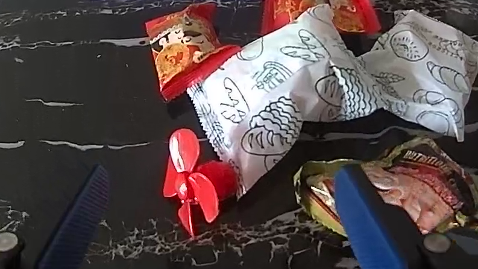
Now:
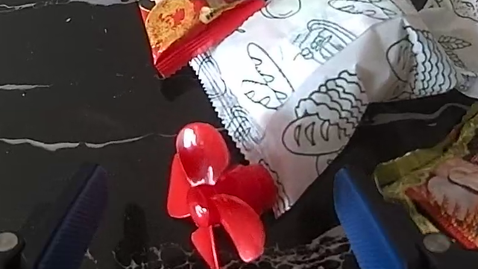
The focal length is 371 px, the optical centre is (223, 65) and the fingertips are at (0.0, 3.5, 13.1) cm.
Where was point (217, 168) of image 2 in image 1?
[193, 162]
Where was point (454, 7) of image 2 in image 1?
[394, 49]
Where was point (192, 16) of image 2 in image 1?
[188, 57]
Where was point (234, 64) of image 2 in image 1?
[215, 92]
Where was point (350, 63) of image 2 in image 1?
[286, 91]
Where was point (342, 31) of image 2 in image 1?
[284, 69]
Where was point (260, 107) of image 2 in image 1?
[229, 121]
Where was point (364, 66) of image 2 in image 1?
[298, 93]
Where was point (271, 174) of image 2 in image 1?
[235, 169]
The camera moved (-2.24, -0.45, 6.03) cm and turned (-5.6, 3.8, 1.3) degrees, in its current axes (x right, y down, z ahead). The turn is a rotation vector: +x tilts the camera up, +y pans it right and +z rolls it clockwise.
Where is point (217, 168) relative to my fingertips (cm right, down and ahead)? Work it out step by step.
Same point in image 1: (193, 162)
Lens distortion: small
Without the rotation = (193, 162) rotated by (5.6, -3.8, -1.3) degrees = (171, 126)
Parallax in x = 171 - 217 = -46 px
Pixels from centre = 171 - 223 = -52 px
Depth = (focal length × move right - pixels from centre × move ahead) / parallax = (371 × (-2.24) - (-52) × 6.03) / (-46) = (-831.04 - (-313.56)) / (-46) = -517.48 / (-46) = 11.2 cm
Right of the camera = (x - centre x) × depth / focal length = (217 - 223) × 11.2 / 371 = -0.2 cm
Down from the camera = (y - centre y) × depth / focal length = (168 - 65) × 11.2 / 371 = 3.1 cm
Offset = (right, down, depth) - fingertips = (-0.2, 3.1, 11.2) - (0.0, 3.5, 13.1) = (-0.2, -0.4, -1.9) cm
If I closed now, would that point be between the fingertips? yes
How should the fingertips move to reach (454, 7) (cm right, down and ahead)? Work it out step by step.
Same point in image 1: (394, 49)
Lens distortion: too large to triangulate
Depth by eye ≈ 15.2 cm
Right of the camera ≈ 11.2 cm
Down from the camera ≈ -2.8 cm
Offset = (right, down, depth) - fingertips = (11.2, -2.8, 15.2) - (0.0, 3.5, 13.1) = (11.2, -6.3, 2.1) cm
If I closed now, would that point be between the fingertips? no
